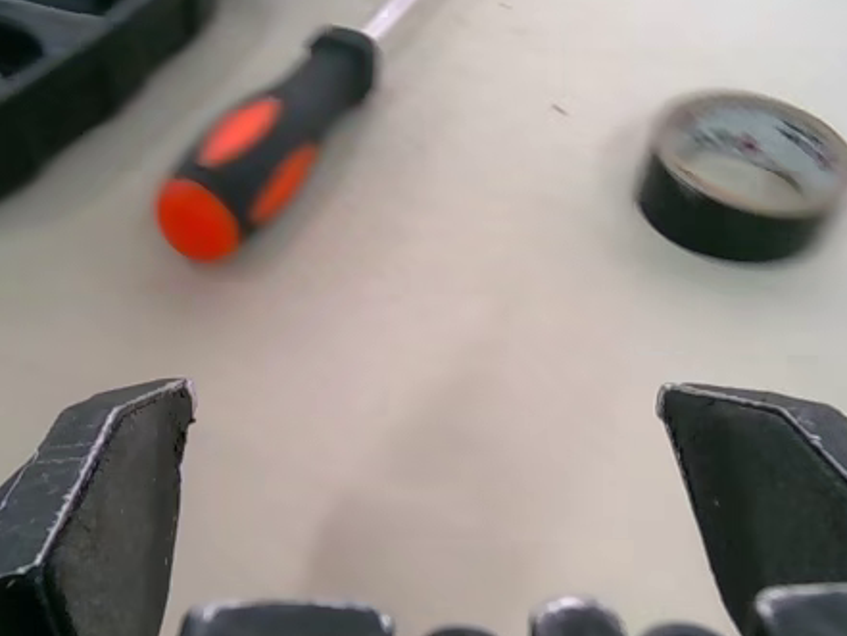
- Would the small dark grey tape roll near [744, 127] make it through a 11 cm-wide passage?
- yes
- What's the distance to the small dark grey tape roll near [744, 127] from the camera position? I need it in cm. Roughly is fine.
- I'd estimate 20 cm.
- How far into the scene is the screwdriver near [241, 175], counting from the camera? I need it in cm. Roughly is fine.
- Its depth is about 18 cm.
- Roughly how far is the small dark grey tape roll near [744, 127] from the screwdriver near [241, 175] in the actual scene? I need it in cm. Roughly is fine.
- Roughly 13 cm in a straight line.
